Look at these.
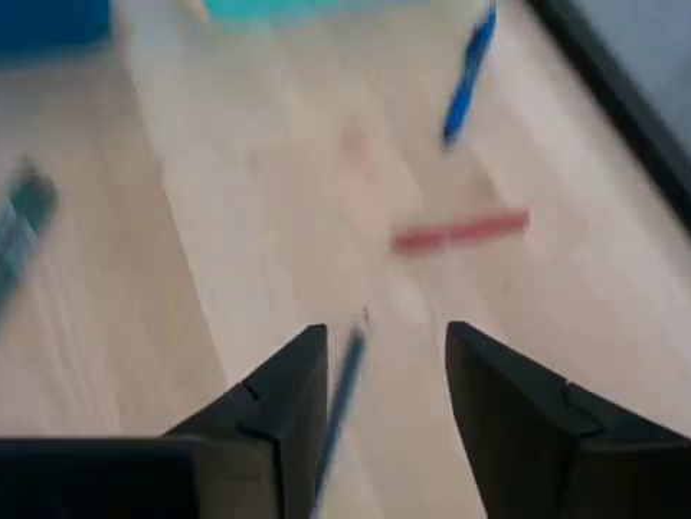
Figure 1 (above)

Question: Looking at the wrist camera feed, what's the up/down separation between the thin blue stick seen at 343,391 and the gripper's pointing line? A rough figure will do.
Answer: Down 8 cm

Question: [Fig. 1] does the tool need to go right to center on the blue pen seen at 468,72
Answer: Yes

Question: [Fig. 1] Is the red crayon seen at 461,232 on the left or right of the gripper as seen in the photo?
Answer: Right

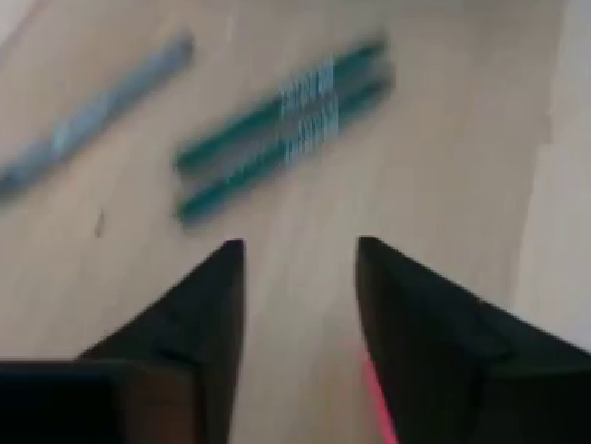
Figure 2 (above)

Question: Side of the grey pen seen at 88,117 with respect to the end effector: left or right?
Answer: Left

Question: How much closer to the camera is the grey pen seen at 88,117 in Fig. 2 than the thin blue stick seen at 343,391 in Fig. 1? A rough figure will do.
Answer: 6 cm

